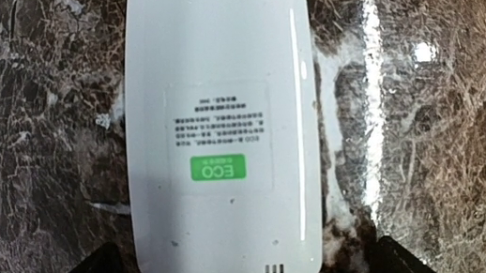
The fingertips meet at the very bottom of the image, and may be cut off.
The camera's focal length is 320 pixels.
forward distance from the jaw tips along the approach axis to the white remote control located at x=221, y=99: 15 millimetres
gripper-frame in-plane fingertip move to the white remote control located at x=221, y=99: left 8 millimetres and up 50 millimetres
